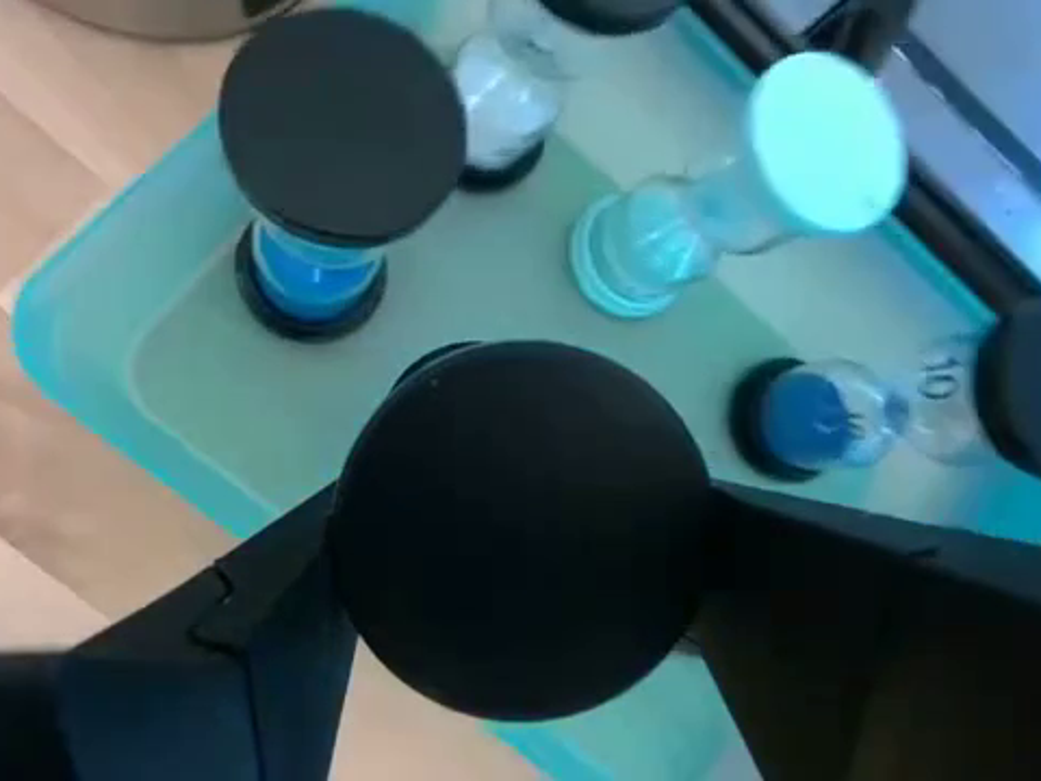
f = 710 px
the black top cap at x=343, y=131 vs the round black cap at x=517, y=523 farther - the black top cap
